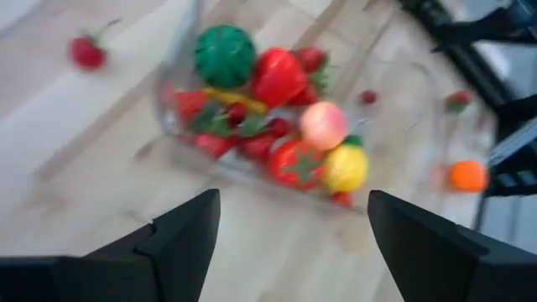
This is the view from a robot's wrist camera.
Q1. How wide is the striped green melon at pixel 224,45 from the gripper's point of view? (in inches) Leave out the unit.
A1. 2.2

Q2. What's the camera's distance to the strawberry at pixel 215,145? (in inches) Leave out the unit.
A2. 9.8

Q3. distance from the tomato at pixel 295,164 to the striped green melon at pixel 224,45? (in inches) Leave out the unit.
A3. 4.9

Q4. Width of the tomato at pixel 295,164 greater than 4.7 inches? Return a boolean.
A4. False

